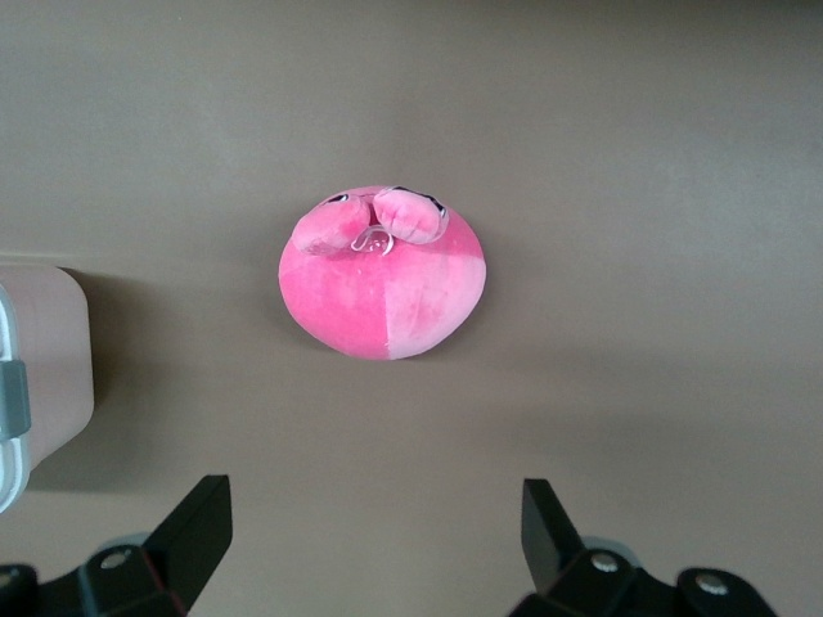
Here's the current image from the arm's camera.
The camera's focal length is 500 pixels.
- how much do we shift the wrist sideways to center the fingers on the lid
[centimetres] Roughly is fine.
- Maybe 31 centimetres to the left.
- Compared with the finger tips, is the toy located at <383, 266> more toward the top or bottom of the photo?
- The toy located at <383, 266> is closer to the top edge than the finger tips.
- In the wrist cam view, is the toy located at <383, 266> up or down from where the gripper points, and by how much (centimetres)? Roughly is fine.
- Around 7 centimetres up, I think.
